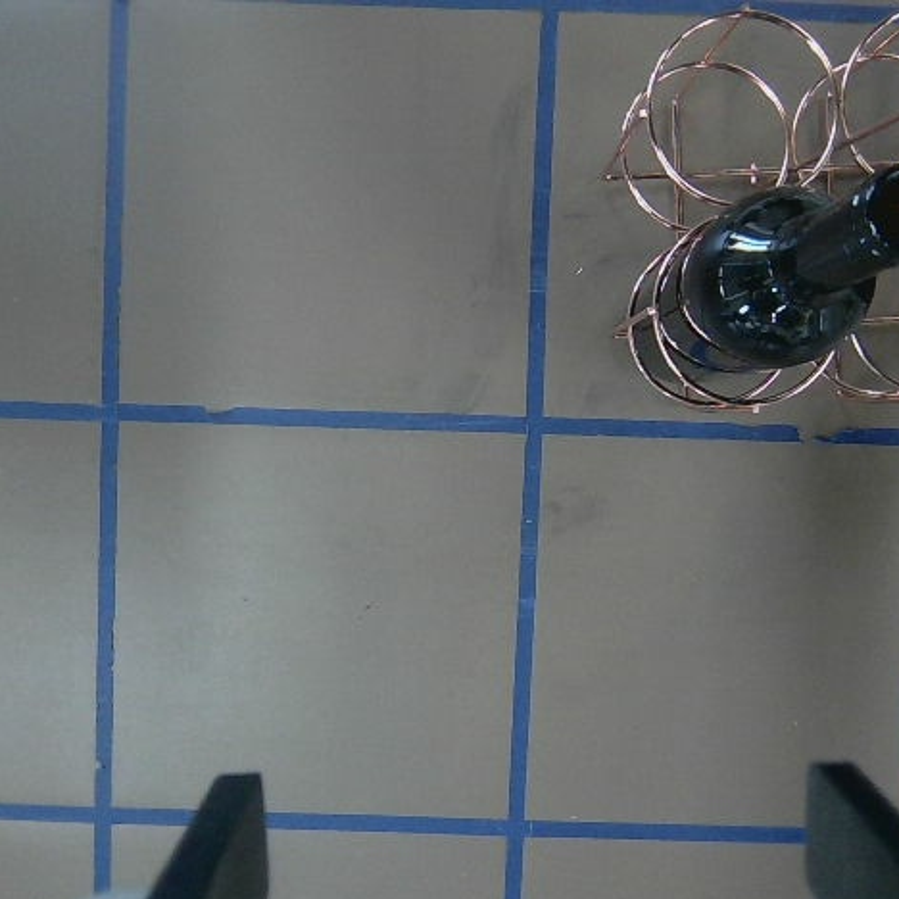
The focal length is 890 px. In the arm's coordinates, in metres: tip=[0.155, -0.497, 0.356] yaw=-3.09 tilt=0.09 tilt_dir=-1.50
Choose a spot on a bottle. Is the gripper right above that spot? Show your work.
Bottle: pixel (777, 283)
Going straight down, the gripper lands at: (487, 559)
Gap right in the image ≈ 0.105 m
Gap up in the image ≈ 0.122 m
Image right, in the arm's axes = (cos(yaw), sin(yaw)) = (cos(-3.09), sin(-3.09)) = (-0.999, -0.052)
Image up, in the arm's axes = (-sin(yaw), cos(yaw)) = (0.052, -0.999)
Move = gap right × image right + gap up × image up = 0.105 × (-0.999, -0.052) + 0.122 × (0.052, -0.999) = (-0.099, -0.127) m
Goal = tip + move = (0.155, -0.497) + (-0.099, -0.127) = (0.056, -0.624) m
Length of the move = √((-0.099)² + (-0.127)²) = 0.161 m
Lined up (within 0.02 m)? 0.161 ≥ 0.02, so no
